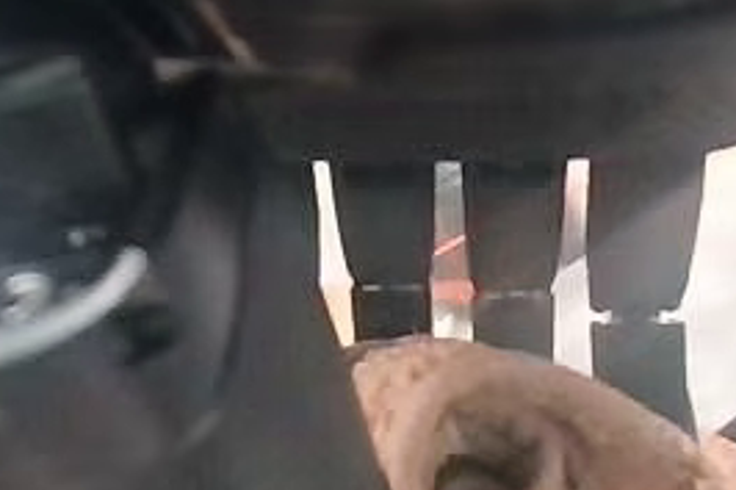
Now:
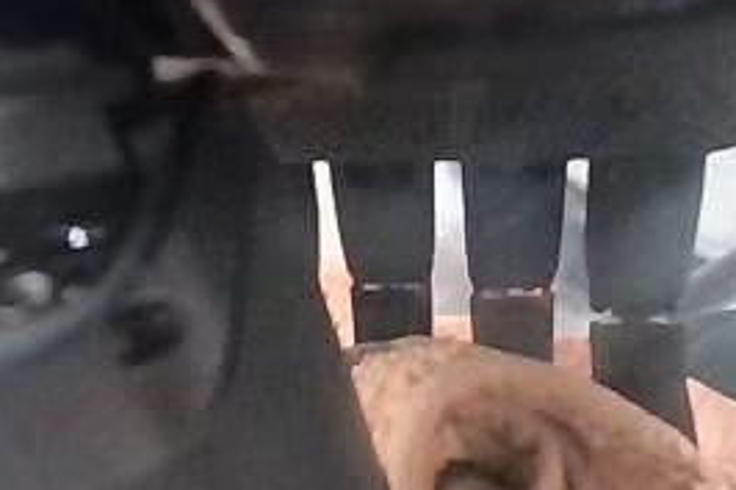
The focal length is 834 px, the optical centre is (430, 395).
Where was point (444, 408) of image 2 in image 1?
moved
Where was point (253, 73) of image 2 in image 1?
on the gripper
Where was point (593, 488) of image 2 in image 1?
moved
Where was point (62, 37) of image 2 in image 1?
on the gripper
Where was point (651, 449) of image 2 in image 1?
moved
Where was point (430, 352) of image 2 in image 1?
moved
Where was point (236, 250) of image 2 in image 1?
on the gripper
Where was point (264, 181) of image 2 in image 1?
on the gripper
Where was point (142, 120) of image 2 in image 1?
on the gripper
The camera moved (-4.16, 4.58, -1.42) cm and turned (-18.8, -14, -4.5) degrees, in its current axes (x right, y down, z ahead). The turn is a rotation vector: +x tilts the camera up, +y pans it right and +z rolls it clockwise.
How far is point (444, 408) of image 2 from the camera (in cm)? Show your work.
Match in image 1: it moved, so can't triangulate
Estimated depth ≈ 9.1 cm
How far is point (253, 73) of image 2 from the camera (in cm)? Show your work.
Match in image 1: it moves with the camera, so can't triangulate
Estimated depth ≈ 5.5 cm
